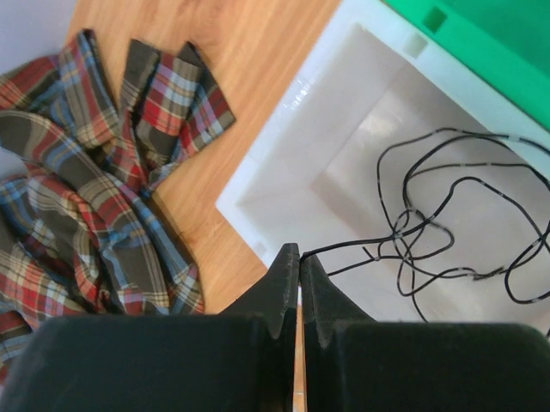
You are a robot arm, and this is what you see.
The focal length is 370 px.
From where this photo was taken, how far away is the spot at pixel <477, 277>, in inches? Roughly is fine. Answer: around 8 in
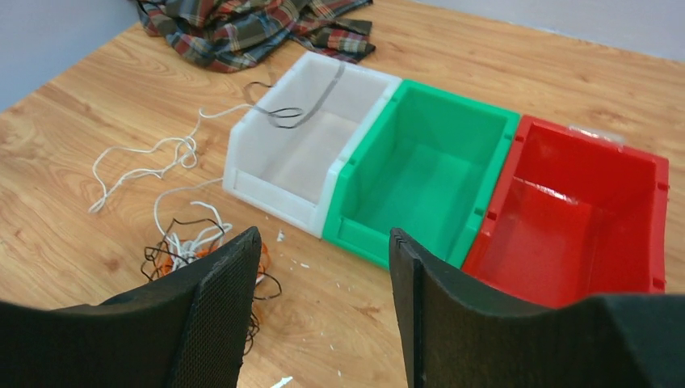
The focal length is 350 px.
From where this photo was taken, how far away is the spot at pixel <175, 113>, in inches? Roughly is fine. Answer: around 19 in
